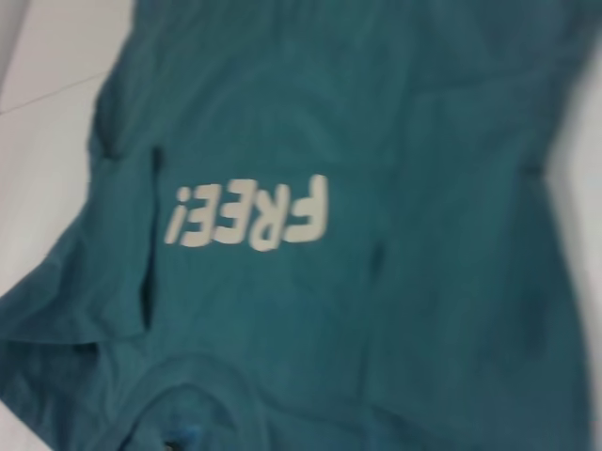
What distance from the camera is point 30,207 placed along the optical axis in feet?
2.305

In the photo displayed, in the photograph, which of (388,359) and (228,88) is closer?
(388,359)

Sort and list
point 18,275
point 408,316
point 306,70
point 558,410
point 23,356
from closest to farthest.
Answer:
point 558,410, point 408,316, point 306,70, point 23,356, point 18,275

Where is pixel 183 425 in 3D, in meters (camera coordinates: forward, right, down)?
(0.422, -0.090, 0.145)

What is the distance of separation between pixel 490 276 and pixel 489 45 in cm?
14.4

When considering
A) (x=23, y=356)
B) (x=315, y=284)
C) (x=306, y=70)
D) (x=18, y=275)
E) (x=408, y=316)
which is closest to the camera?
(x=408, y=316)

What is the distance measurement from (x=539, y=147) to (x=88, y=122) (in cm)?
53.1

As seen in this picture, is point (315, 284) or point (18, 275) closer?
point (315, 284)

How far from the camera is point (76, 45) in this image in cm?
76.7

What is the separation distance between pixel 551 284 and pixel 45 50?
79.4 cm

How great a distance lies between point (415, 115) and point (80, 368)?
0.372 m

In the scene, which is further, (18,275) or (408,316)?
(18,275)

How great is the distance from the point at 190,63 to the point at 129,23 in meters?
0.178

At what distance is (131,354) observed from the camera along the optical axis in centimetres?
48.3

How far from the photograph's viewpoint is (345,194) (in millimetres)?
388

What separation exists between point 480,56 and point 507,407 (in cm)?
20.4

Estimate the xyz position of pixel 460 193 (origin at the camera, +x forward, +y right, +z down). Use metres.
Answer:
(0.329, 0.089, -0.020)

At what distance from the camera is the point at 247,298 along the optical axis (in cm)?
42.0

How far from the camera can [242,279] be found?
0.429 meters

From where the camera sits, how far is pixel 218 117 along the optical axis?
1.655 feet

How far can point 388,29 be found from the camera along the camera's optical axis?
40.9 cm

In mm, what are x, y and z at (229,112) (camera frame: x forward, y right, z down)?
(497, -67, -101)

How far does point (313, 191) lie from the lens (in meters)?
0.408
